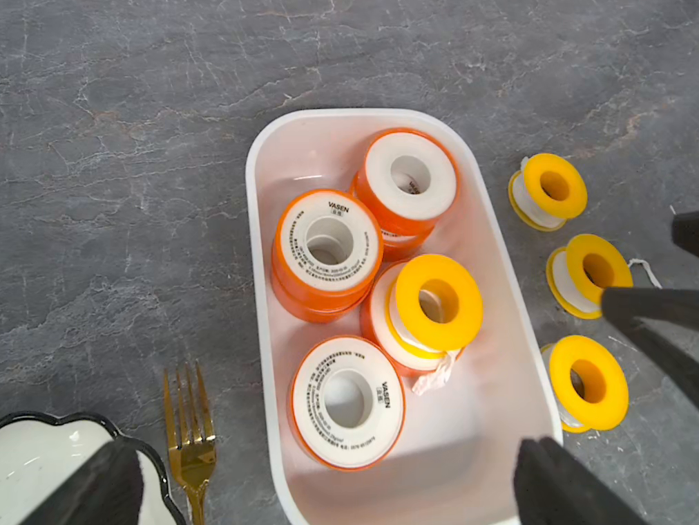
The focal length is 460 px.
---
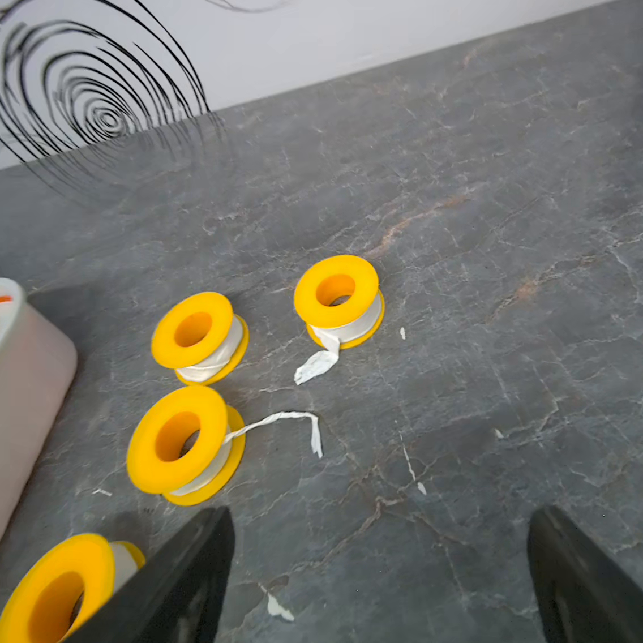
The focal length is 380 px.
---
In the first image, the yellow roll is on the right.
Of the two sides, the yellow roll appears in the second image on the left.
